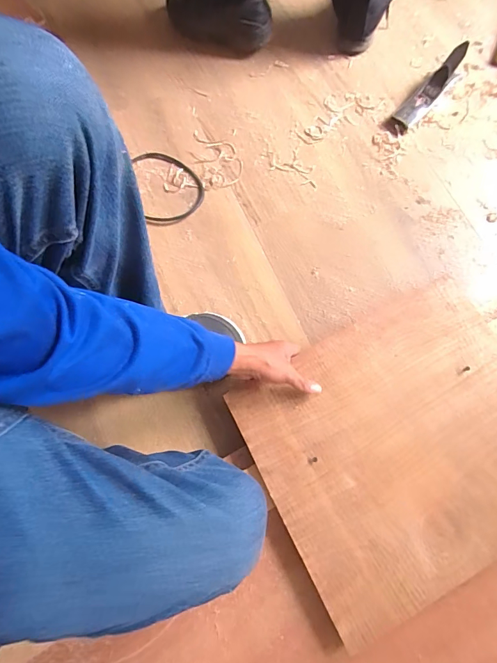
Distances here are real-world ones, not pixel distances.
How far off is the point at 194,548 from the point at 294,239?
56.5cm

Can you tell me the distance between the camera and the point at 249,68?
84.5 centimetres

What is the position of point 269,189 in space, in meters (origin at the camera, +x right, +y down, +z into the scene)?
(0.048, -0.304, 0.790)

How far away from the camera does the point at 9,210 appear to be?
27.2 centimetres

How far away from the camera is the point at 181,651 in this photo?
22.72 inches

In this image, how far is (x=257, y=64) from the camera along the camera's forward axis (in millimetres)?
845

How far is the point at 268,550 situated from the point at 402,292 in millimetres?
500

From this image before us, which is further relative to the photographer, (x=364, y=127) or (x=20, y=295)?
(x=364, y=127)

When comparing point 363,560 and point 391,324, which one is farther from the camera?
point 391,324

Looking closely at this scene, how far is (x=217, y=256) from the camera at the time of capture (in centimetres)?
76.1

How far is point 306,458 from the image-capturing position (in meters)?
0.59

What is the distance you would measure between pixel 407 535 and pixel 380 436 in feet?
0.46

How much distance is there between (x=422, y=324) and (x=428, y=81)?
543mm

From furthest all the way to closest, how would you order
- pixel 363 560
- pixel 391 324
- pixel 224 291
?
1. pixel 224 291
2. pixel 391 324
3. pixel 363 560

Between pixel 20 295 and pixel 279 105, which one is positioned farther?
pixel 279 105

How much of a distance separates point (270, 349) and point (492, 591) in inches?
18.85

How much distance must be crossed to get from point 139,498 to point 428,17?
1.14 m

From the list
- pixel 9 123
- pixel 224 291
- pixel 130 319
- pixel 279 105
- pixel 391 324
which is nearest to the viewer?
pixel 9 123

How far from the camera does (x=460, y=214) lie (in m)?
0.72

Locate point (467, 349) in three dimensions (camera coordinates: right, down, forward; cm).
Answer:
(36.9, 2.9, 60.8)

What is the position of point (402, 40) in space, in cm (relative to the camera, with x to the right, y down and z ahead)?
(36.0, -67.7, 83.1)

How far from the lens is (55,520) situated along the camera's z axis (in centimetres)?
35.9

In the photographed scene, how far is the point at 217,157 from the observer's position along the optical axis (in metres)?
0.81
